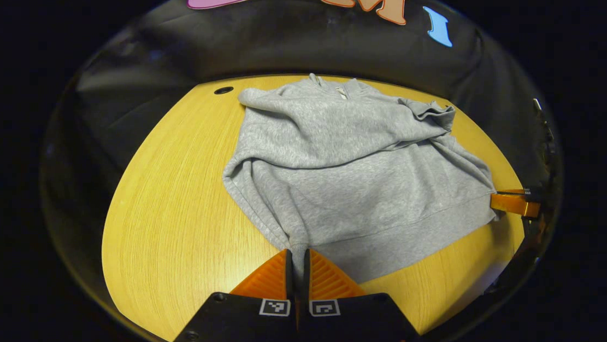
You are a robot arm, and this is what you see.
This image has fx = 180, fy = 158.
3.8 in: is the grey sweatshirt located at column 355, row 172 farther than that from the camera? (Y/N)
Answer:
Y.
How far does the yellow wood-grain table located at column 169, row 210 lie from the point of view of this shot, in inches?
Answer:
6.4 in.
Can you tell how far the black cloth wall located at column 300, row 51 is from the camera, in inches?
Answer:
15.7 in.
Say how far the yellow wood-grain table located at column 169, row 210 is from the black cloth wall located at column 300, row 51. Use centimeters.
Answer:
53.2 cm.
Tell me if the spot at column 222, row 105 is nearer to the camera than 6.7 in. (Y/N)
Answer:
N.
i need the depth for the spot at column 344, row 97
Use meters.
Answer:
0.350 m.
